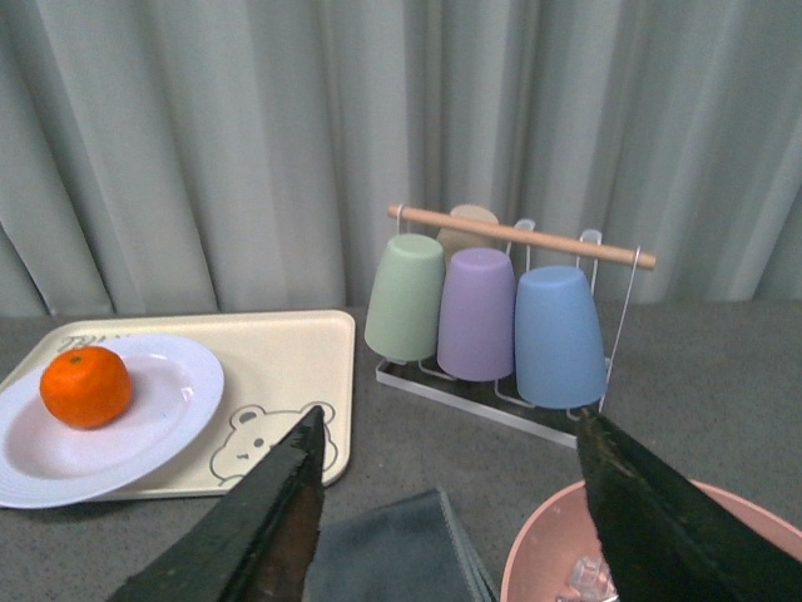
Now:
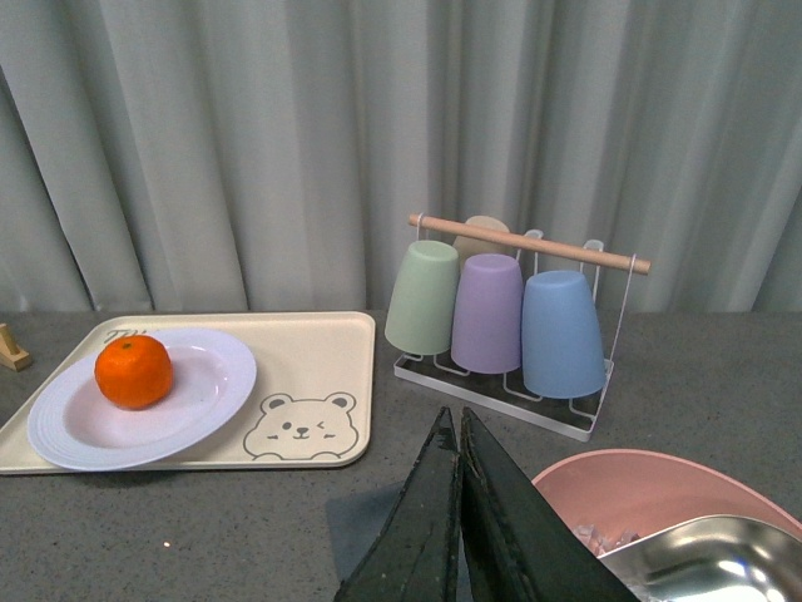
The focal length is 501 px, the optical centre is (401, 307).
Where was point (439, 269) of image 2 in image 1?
[422, 266]
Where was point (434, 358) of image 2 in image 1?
[418, 362]
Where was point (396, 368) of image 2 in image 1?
[378, 373]
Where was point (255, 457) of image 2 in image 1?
[222, 480]
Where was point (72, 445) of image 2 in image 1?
[12, 478]
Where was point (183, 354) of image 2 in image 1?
[144, 363]
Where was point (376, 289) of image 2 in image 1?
[356, 284]
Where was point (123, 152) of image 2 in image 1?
[68, 141]
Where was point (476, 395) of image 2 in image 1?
[465, 402]
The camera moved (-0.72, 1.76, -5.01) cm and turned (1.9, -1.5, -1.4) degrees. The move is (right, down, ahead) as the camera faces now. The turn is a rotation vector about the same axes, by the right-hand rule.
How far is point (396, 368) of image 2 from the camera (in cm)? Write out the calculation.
In image 1: (378, 373)
Lens distortion: small
Corrected for the turn = (378, 373) rotated by (-1.9, 1.5, 1.4) degrees = (389, 389)
Shift in y = 389 - 368 = 21 px
Pixels from centre = 389 - 307 = 82 px
Depth = (focal length * move down - pixels from centre * move ahead) / shift = (501 * 1.76 - 82 * (-5.01)) / 21 = (881.76 - (-410.82)) / 21 = 1292.58 / 21 = 61.6 cm
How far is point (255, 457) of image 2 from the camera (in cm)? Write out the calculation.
In image 1: (222, 480)
Lens distortion: small
Corrected for the turn = (222, 480) rotated by (-1.9, 1.5, 1.4) degrees = (230, 493)
Shift in y = 493 - 457 = 36 px
Pixels from centre = 493 - 307 = 186 px
Depth = (focal length * move down - pixels from centre * move ahead) / shift = (501 * 1.76 - 186 * (-5.01)) / 36 = (881.76 - (-931.86)) / 36 = 1813.62 / 36 = 50.4 cm
